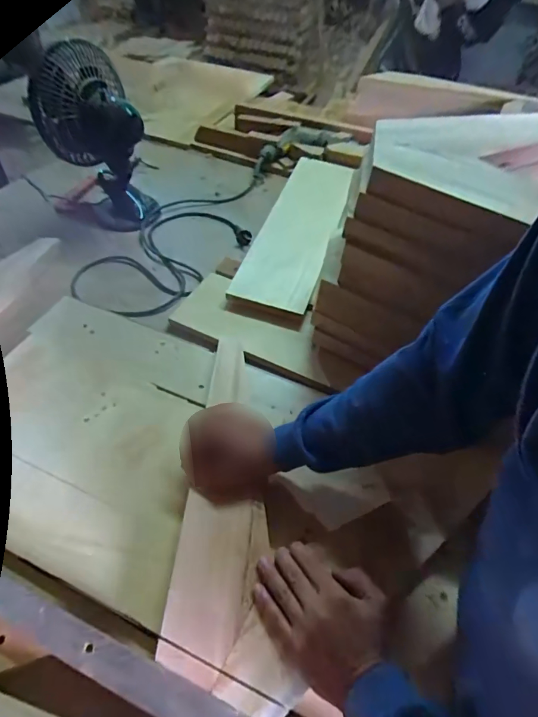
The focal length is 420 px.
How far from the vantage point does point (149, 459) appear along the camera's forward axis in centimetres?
57.3

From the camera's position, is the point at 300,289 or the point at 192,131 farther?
the point at 192,131

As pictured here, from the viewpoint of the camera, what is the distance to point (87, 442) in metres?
0.588

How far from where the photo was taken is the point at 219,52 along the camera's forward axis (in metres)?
2.270

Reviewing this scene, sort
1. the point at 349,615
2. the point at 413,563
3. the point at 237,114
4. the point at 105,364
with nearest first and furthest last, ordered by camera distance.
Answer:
the point at 349,615 → the point at 413,563 → the point at 105,364 → the point at 237,114

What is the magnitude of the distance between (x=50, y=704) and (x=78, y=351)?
45.2 centimetres

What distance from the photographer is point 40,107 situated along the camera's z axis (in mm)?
739

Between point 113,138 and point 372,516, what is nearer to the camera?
point 372,516

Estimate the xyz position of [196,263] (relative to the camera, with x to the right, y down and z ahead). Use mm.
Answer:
(-145, -191, 828)

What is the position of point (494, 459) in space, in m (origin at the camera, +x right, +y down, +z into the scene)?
(0.288, 0.129, 0.530)

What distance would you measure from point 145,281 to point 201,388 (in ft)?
0.956

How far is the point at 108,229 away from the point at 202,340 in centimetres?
38.5

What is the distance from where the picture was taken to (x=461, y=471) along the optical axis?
53.6 centimetres

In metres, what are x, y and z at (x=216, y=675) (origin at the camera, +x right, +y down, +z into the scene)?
(-0.051, 0.311, 0.407)

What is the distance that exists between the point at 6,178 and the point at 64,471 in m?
1.237

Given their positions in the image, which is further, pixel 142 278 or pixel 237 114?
pixel 237 114

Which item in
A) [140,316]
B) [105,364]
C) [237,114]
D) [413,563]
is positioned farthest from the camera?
[237,114]

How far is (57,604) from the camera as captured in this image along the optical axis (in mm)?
452

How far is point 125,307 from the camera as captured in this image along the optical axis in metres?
0.768

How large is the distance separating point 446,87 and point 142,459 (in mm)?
1258

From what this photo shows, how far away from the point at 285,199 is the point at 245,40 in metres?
1.776

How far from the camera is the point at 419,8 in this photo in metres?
1.418

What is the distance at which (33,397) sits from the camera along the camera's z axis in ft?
2.025
